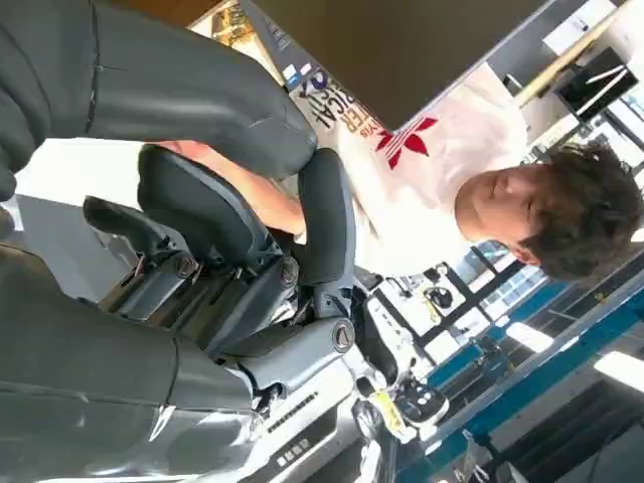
i need the depth for the surface at (486, 417)
I need it in meters. Tell me briefly. -> 4.04 m from the camera.
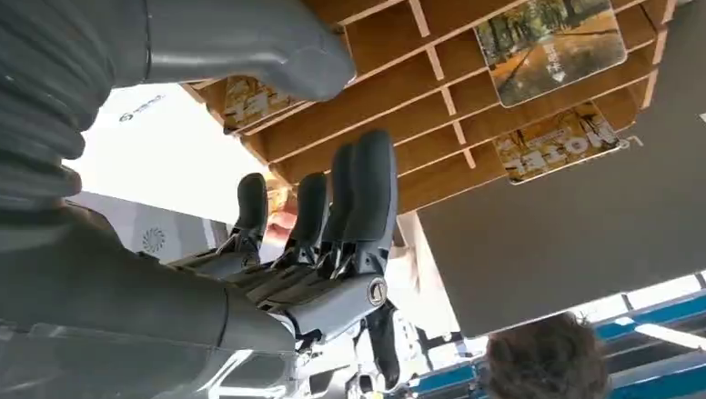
i need the depth for the surface at (553, 116)
I need it in meters. Tell me briefly. -> 0.22 m from the camera.
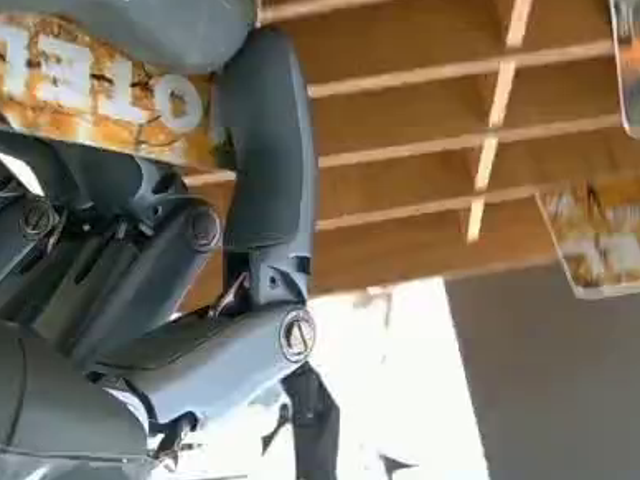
i need the depth for the surface at (528, 284)
I need it in meters. Tell me briefly. -> 0.32 m from the camera.
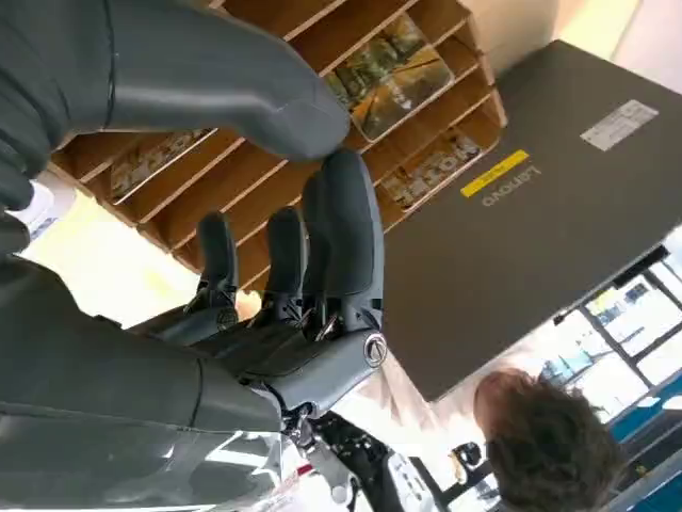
i need the depth for the surface at (580, 189)
I need it in meters. Tell me briefly. -> 0.40 m from the camera.
